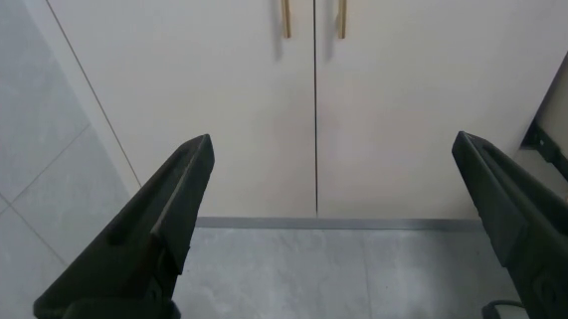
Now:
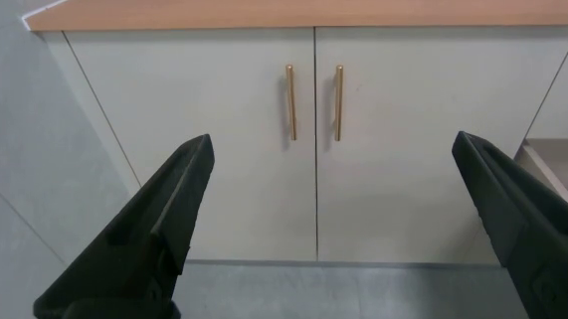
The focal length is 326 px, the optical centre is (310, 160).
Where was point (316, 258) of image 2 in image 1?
[316, 215]
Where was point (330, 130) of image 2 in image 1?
[333, 29]
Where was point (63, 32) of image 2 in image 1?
out of view
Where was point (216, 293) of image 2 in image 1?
[201, 257]
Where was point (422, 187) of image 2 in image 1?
[441, 113]
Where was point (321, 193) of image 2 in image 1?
[321, 122]
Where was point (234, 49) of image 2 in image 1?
out of view
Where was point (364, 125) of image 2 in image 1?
[374, 21]
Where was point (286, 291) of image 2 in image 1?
[281, 255]
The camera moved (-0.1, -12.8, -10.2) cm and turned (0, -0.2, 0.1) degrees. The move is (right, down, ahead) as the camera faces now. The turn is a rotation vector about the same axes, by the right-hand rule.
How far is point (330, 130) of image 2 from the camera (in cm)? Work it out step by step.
Same point in image 1: (333, 29)
Lens distortion: small
With the camera's turn undone = (333, 29) rotated by (0, 0.2, -0.1) degrees = (334, 29)
Parallax in y = 29 - 130 = -101 px
Pixels from centre = 29 - 160 = -131 px
Depth = (focal length · move down - pixels from centre · move ahead) / parallax = (326 · (-12.8) - (-131) · (-10.2)) / (-101) = (-4172.8 - 1336.2) / (-101) = -5509 / (-101) = 54.5 cm
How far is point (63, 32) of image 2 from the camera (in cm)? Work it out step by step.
Same point in image 1: out of view, so can't triangulate
Estimated depth ≈ 44.3 cm
